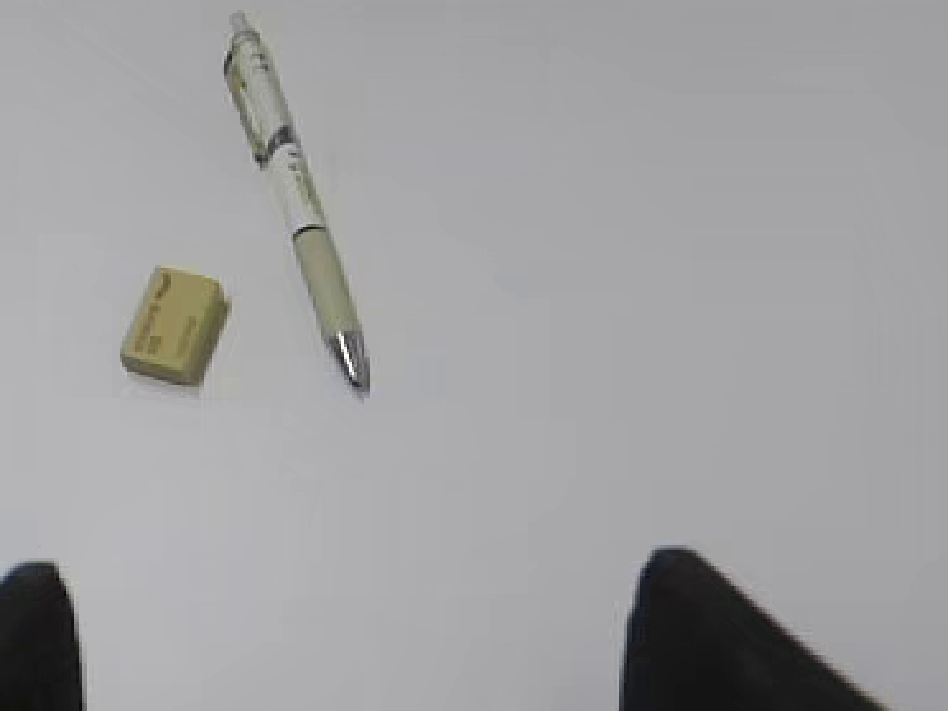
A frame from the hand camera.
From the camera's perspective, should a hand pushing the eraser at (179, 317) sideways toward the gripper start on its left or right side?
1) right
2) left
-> 2
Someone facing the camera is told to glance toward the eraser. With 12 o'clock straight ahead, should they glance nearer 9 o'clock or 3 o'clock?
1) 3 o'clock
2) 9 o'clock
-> 1
